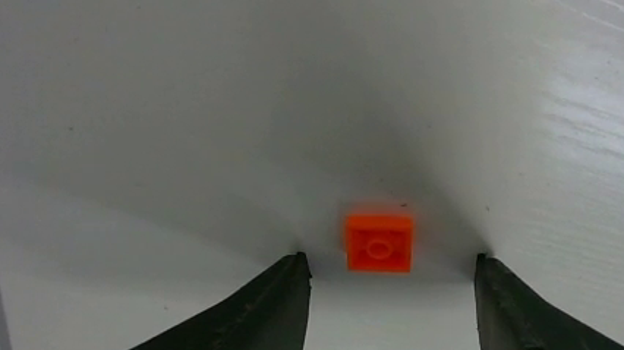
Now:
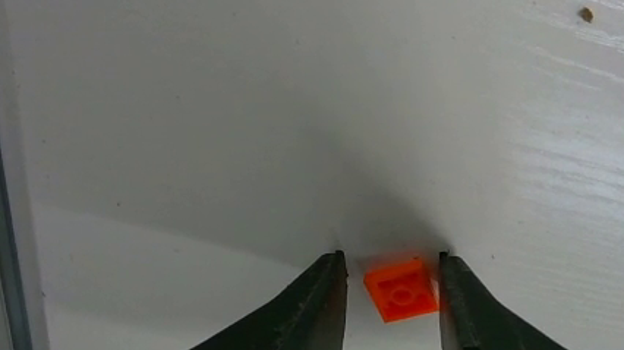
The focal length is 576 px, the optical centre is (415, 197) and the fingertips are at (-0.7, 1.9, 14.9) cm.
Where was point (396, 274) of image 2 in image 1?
[377, 225]
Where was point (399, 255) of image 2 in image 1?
[383, 202]
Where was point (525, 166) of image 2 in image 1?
[534, 113]
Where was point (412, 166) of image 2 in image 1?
[410, 107]
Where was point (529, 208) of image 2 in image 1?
[533, 159]
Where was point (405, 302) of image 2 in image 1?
[379, 255]
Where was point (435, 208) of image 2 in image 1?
[431, 155]
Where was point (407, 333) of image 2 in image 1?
[376, 284]
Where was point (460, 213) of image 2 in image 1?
[458, 161]
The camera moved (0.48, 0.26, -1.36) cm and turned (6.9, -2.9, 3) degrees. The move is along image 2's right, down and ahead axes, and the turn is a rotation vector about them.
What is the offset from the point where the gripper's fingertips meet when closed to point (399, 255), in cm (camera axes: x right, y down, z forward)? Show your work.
Match in image 1: (383, 202)
Lens distortion: small
With the camera's turn undone = (383, 202) rotated by (-6.9, 2.9, -3) degrees = (414, 273)
Parallax in y = 273 − 255 = 18 px
Pixels from centre = 273 − 197 = 76 px
Depth = (focal length × move down − pixels from centre × move ahead) ÷ parallax = (576 × 0.26 − 76 × (-1.36)) ÷ 18 = (149.76 − (-103.36)) ÷ 18 = 253.12 ÷ 18 = 14.1 cm
Right of the camera = (x − centre x) × depth ÷ focal length = (399 − 415) × 14.1 ÷ 576 = -0.4 cm
Down from the camera = (y − centre y) × depth ÷ focal length = (255 − 197) × 14.1 ÷ 576 = 1.4 cm
Offset = (right, down, depth) − fingertips = (-0.4, 1.4, 14.1) − (-0.7, 1.9, 14.9) = (0.3, -0.5, -0.8) cm
Would closing now pinch that exact spot? yes
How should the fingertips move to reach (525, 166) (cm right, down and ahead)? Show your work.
Match in image 1: (534, 113)
Lens distortion: small
With the camera's turn undone = (534, 113) rotated by (-6.9, 2.9, -3) degrees = (561, 176)
Parallax in x = 561 − 525 = 36 px
Pixels from centre = 561 − 415 = 146 px
Depth = (focal length × move right − pixels from centre × move ahead) ÷ parallax = (576 × 0.48 − 146 × (-1.36)) ÷ 36 = (276.48 − (-198.56)) ÷ 36 = 475.04 ÷ 36 = 13.2 cm
Right of the camera = (x − centre x) × depth ÷ focal length = (525 − 415) × 13.2 ÷ 576 = 2.5 cm
Down from the camera = (y − centre y) × depth ÷ focal length = (166 − 197) × 13.2 ÷ 576 = -0.7 cm
Offset = (right, down, depth) − fingertips = (2.5, -0.7, 13.2) − (-0.7, 1.9, 14.9) = (3.2, -2.6, -1.7) cm
Would closing now pinch that exact spot? no
